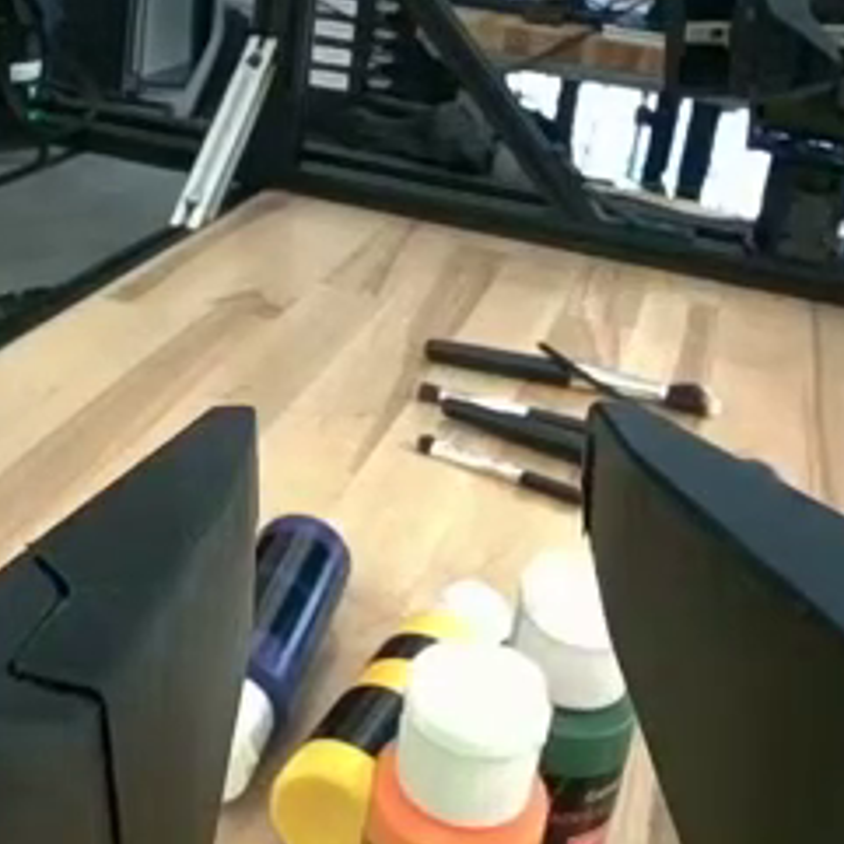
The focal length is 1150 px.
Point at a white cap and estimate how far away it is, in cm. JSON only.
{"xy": [478, 716], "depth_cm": 20.1}
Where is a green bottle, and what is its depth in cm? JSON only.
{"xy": [558, 625], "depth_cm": 23.1}
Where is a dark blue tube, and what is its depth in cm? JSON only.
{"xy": [299, 544], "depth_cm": 36.1}
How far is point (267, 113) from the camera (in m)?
0.799
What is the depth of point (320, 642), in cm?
36.8
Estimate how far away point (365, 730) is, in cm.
28.7
